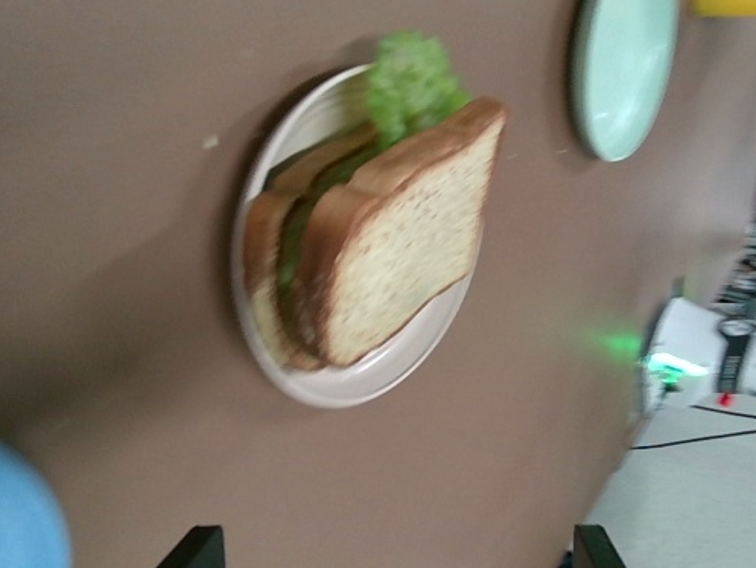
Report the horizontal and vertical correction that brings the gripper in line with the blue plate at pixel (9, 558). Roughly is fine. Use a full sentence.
The end effector points straight at the blue plate at pixel (9, 558) after shifting 16 cm to the left and 4 cm down.
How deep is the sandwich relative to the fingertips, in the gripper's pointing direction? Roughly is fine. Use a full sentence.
The along-axis distance from the fingertips to the sandwich works out to 9 cm.
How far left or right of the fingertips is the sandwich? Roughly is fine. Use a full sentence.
Measured left/right from the fingertips, the sandwich sits 2 cm to the left.
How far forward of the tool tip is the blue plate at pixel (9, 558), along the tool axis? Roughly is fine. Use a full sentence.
The forward offset of the blue plate at pixel (9, 558) from the gripper's fingertips along the gripper's axis is 7 cm.
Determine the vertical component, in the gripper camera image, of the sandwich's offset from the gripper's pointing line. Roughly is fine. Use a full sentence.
Relative to where the jaws point in the wrist view, the sandwich is 9 cm up.
